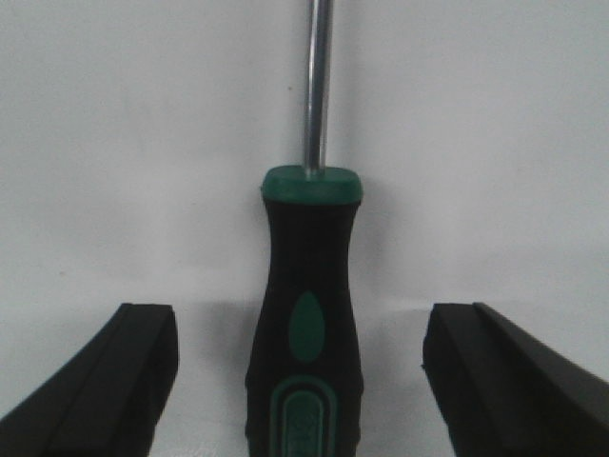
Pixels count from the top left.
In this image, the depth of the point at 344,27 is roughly 12.8 cm.
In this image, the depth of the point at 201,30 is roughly 13.0 cm.
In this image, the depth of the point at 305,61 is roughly 13.0 cm.
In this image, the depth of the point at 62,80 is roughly 13.6 cm.
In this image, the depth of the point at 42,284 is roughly 15.6 cm.
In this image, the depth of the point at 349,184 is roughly 12.3 cm.
